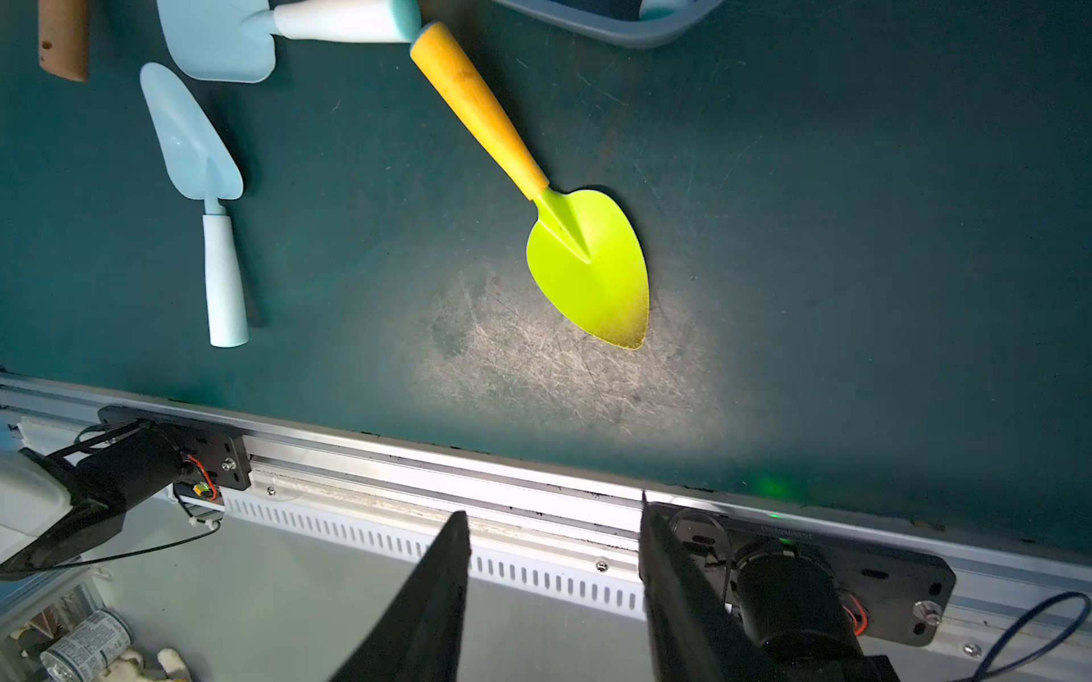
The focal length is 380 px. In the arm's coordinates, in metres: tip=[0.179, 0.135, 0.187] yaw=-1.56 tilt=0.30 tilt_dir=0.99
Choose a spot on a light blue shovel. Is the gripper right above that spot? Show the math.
Light blue shovel: at (202, 171)
Spot straight below the gripper: (619, 326)
Gap right in the image ≈ -0.330 m
Gap up in the image ≈ 0.093 m
Image right, in the arm's axes = (cos(yaw), sin(yaw)) = (cos(-1.56), sin(-1.56)) = (0.011, -1.000)
Image up, in the arm's axes = (-sin(yaw), cos(yaw)) = (1.000, 0.011)
Move = gap right * image right + gap up * image up = -0.330 * (0.011, -1.000) + 0.093 * (1.000, 0.011) = (0.089, 0.331) m
Target = tip + move = (0.179, 0.135) + (0.089, 0.331) = (0.268, 0.466) m
Distance to move = sqrt(0.089^2 + 0.331^2) = 0.343 m
Lined up (within 0.02 m)? 0.343 >= 0.02, so no
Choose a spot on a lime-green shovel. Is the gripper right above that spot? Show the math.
Lime-green shovel: at (586, 259)
Spot straight below the gripper: (619, 326)
Gap right in the image ≈ -0.026 m
Gap up in the image ≈ 0.039 m
Image right, in the arm's axes = (cos(yaw), sin(yaw)) = (cos(-1.56), sin(-1.56)) = (0.011, -1.000)
Image up, in the arm's axes = (-sin(yaw), cos(yaw)) = (1.000, 0.011)
Move = gap right * image right + gap up * image up = -0.026 * (0.011, -1.000) + 0.039 * (1.000, 0.011) = (0.039, 0.026) m
Target = tip + move = (0.179, 0.135) + (0.039, 0.026) = (0.218, 0.161) m
Distance to move = sqrt(0.039^2 + 0.026^2) = 0.047 m
Lined up (within 0.02 m)? 0.047 >= 0.02, so no
